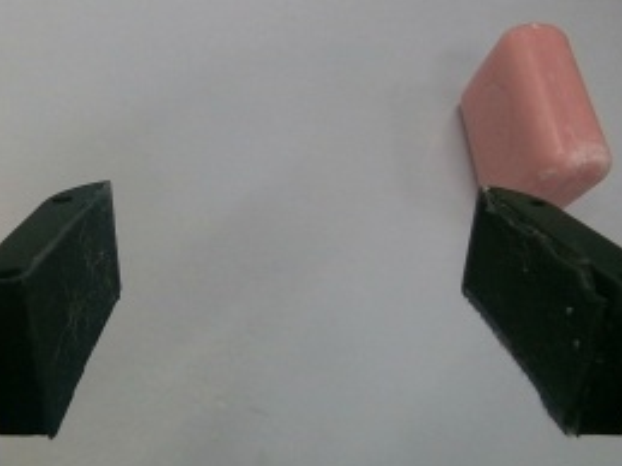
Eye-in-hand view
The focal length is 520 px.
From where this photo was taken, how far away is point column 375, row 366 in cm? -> 20.8 cm.
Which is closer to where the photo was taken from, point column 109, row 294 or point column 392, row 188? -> Point column 109, row 294.
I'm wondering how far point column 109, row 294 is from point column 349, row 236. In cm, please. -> 14.3 cm.
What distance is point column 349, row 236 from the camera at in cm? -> 23.2 cm.
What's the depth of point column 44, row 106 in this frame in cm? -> 23.4 cm.
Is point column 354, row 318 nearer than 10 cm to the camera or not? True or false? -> False.
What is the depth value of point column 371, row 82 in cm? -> 27.1 cm.
